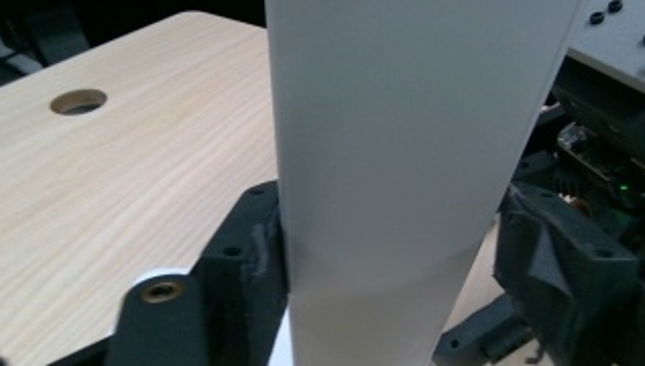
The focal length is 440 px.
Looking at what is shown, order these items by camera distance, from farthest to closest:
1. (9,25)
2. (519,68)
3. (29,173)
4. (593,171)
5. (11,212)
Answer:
(9,25), (29,173), (11,212), (593,171), (519,68)

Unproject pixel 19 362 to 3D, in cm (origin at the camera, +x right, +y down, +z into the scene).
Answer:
(-15.9, 9.5, 24.1)

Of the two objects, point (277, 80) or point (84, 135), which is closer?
point (277, 80)

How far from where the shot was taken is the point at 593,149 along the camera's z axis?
6.76 inches

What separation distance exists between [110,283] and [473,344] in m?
0.225

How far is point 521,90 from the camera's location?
6.4 cm

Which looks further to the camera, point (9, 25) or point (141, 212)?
point (9, 25)

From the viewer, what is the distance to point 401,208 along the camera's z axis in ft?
0.265

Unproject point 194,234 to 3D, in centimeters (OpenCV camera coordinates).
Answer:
(-8.8, 3.6, 31.3)

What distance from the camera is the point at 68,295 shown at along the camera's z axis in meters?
0.274

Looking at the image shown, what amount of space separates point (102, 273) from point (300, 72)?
26.9 cm

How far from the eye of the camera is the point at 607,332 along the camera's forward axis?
7.1 centimetres

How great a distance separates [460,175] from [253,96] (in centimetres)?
40.6

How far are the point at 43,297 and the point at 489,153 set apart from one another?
28.9 centimetres

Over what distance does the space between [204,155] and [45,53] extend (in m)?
1.728

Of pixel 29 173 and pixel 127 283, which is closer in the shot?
pixel 127 283

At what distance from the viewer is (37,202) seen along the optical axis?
33.6cm

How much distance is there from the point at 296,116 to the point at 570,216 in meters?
0.057

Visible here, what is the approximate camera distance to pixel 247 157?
382 mm

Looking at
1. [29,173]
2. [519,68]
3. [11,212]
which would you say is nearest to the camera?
[519,68]

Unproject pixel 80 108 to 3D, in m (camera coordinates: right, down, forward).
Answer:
(-0.229, -0.070, 0.438)

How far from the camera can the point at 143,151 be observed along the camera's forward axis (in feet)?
1.264

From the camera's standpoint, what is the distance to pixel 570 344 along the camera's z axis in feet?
0.238
